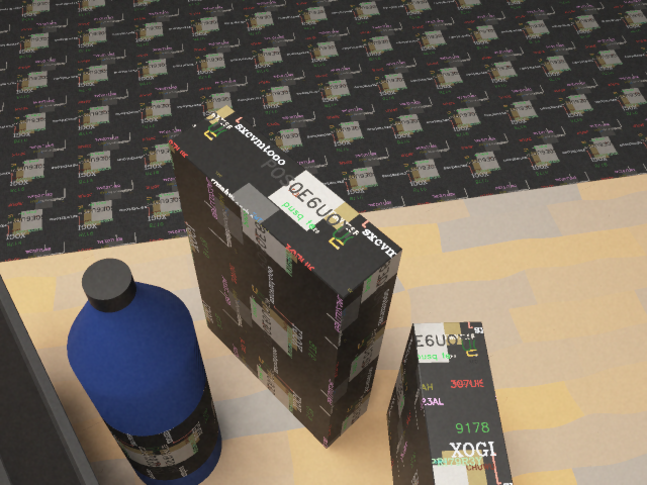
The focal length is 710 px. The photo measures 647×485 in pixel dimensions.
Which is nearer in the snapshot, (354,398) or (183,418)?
(183,418)

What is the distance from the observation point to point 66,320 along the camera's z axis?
30.10 inches

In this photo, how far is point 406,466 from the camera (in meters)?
0.60

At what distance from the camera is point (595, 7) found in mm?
2445

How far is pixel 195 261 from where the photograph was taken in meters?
0.65

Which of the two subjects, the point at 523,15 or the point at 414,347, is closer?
the point at 414,347

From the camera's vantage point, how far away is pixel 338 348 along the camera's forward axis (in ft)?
1.68

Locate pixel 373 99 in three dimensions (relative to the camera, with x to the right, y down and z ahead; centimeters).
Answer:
(15.2, -43.4, 215.7)

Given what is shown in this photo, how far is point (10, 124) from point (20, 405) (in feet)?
5.56

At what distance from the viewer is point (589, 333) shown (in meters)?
0.78

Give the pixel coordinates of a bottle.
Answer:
(146,375)

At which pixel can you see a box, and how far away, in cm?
(285, 271), 49.9 cm

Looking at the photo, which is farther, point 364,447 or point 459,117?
point 459,117

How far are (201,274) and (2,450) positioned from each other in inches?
9.49

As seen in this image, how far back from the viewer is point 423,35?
233.2cm

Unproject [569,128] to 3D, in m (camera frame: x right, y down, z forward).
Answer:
(0.732, -0.338, 2.114)

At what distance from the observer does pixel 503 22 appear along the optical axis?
2383 millimetres

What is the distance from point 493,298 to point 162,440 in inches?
16.16

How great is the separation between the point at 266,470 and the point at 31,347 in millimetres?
264
